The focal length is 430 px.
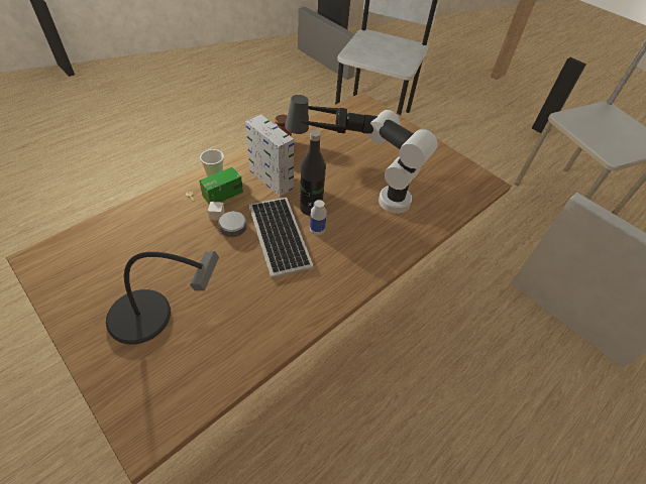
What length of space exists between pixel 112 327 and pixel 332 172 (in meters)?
0.873

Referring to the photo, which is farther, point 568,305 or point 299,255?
point 568,305

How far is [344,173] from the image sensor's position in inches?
61.96

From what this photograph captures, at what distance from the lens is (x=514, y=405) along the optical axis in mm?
1683

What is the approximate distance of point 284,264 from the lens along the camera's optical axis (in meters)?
1.280

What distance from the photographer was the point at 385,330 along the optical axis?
1.859 meters

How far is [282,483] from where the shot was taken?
146.4 cm

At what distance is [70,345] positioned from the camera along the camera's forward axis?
1.095m

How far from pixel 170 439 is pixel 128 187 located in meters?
1.678

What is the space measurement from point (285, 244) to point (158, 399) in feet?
1.789

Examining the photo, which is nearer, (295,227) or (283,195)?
(295,227)

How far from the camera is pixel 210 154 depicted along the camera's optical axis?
1503 millimetres

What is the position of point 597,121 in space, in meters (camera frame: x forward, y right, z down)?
(2.159, 1.363, -0.600)

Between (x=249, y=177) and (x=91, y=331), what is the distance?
0.700 metres

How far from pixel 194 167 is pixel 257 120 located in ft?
3.813

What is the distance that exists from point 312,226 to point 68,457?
3.764ft

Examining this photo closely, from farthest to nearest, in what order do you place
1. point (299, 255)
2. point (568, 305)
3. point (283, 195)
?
1. point (568, 305)
2. point (283, 195)
3. point (299, 255)

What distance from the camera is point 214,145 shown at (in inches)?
101.30

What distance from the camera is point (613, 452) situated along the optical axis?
1.596 metres

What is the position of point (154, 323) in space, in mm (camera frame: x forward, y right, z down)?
(1129, -437, 211)

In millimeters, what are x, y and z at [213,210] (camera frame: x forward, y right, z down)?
(1364, -344, -100)

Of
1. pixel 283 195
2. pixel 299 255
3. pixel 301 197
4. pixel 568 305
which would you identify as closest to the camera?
pixel 299 255
